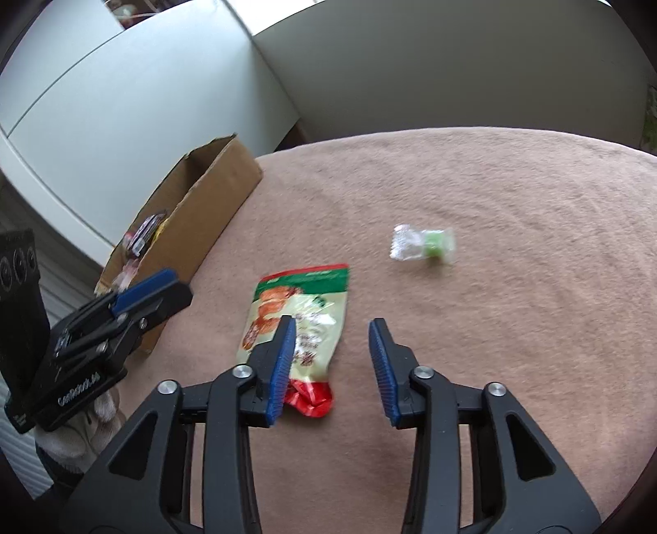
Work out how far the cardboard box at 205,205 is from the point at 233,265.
Measured in 3D, the distance from the cardboard box at 205,205 to the point at 233,265 is 0.07 metres.

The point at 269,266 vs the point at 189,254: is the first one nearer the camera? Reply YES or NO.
YES

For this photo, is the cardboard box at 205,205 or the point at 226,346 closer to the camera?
Between the cardboard box at 205,205 and the point at 226,346, the one more in the foreground is the point at 226,346.

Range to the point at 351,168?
The depth of the point at 351,168 is 0.22 metres.

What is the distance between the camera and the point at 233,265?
The distance between the lens and the point at 233,265 is 0.22 metres.

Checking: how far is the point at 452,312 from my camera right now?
The camera is separated from the point at 452,312 by 0.12 metres.

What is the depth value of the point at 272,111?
The point at 272,111 lies at roughly 0.61 metres from the camera.

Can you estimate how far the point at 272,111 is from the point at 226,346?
The distance of the point at 226,346 from the point at 272,111 is about 0.65 metres.

